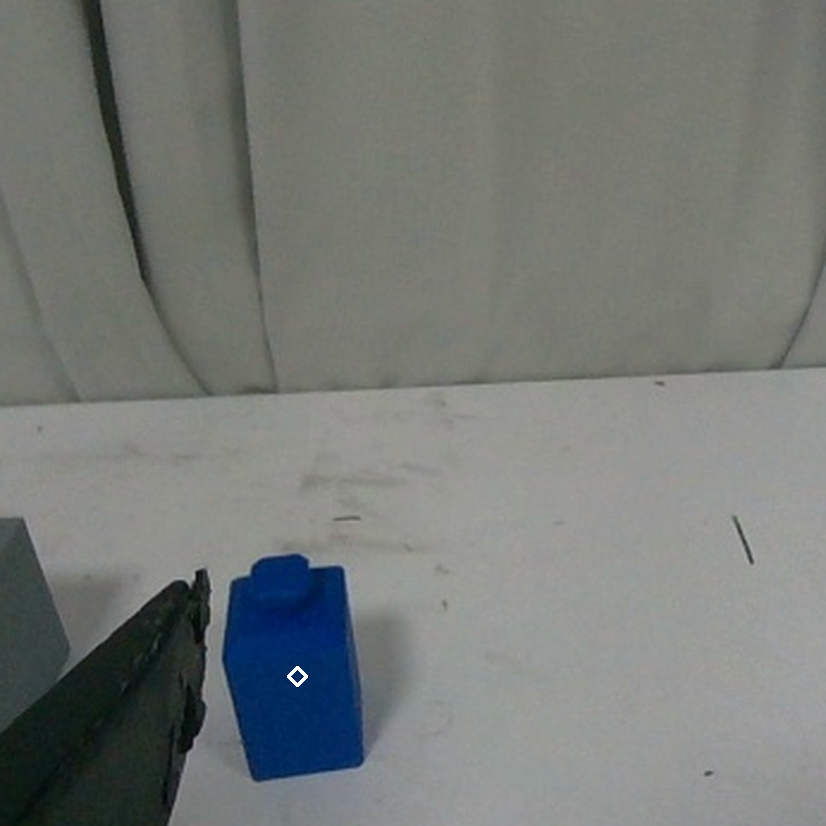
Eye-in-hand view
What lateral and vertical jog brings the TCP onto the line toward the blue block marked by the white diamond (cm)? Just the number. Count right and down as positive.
[-7.4, 20.0]

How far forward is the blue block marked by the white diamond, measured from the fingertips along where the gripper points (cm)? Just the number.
16.9

